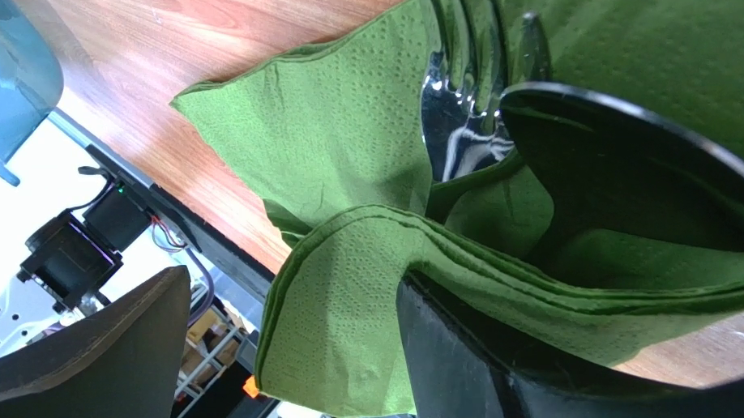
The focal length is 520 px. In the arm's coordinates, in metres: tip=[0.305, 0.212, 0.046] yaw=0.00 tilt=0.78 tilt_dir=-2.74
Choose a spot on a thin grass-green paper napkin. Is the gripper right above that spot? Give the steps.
Thin grass-green paper napkin: pixel (677, 6)
Where the gripper would land: (295, 273)
Gap right in the picture ~ 0.033 m
Gap up in the picture ~ 0.100 m
Picture right, in the arm's axes = (cos(yaw), sin(yaw)) = (cos(0.00), sin(0.00)) = (1.000, 0.000)
Picture up, in the arm's axes = (-sin(yaw), cos(yaw)) = (0.000, 1.000)
Move = gap right * picture right + gap up * picture up = 0.033 * (1.000, 0.000) + 0.100 * (0.000, 1.000) = (0.033, 0.100) m
New position = tip + move = (0.305, 0.212) + (0.033, 0.100) = (0.338, 0.312) m
Length of the move = sqrt(0.033**2 + 0.100**2) = 0.105 m
Lined up (within 0.02 m)? 0.105 >= 0.02, so no
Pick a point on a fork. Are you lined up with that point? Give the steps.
Fork: pixel (468, 141)
Where the gripper would land: (295, 273)
Gap right in the picture ~ 0.020 m
Gap up in the picture ~ 0.058 m
Picture right, in the arm's axes = (cos(yaw), sin(yaw)) = (cos(0.00), sin(0.00)) = (1.000, 0.000)
Picture up, in the arm's axes = (-sin(yaw), cos(yaw)) = (0.000, 1.000)
Move = gap right * picture right + gap up * picture up = 0.020 * (1.000, 0.000) + 0.058 * (0.000, 1.000) = (0.020, 0.058) m
New position = tip + move = (0.305, 0.212) + (0.020, 0.058) = (0.325, 0.270) m
Length of the move = sqrt(0.020**2 + 0.058**2) = 0.061 m
Lined up (within 0.02 m)? 0.061 >= 0.02, so no
